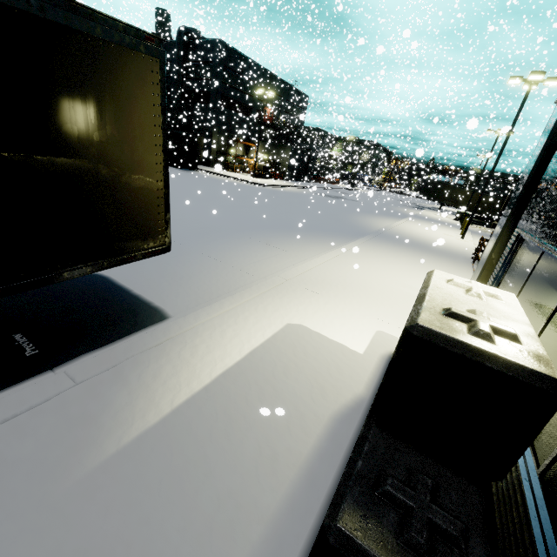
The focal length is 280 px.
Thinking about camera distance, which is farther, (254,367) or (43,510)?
(254,367)

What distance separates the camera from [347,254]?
10852 mm

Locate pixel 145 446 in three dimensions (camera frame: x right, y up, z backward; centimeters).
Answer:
(-136, -171, -285)

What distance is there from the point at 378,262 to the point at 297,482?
9.03 metres

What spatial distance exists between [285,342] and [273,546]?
9.23ft

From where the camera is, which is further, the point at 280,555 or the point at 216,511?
the point at 216,511

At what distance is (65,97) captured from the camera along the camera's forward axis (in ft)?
9.48

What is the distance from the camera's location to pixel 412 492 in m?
1.89

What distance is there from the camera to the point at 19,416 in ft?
9.45

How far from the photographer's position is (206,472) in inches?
107

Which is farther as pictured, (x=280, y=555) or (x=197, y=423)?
(x=197, y=423)

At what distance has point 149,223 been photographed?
13.8 feet

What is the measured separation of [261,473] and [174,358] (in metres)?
2.00

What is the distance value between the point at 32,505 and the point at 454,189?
160 feet

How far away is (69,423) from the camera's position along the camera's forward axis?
291 centimetres

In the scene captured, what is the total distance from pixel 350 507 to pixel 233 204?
1740 cm

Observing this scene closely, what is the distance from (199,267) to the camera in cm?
783

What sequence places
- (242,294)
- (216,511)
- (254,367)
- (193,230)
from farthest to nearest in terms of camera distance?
(193,230), (242,294), (254,367), (216,511)

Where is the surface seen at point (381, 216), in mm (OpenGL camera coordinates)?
(9645, 5820, -26047)

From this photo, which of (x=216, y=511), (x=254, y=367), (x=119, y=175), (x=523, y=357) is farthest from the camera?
(x=254, y=367)

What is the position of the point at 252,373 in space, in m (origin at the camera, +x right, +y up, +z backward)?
(-0.37, -1.38, -4.05)

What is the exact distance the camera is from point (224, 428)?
125 inches

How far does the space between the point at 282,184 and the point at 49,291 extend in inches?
1316
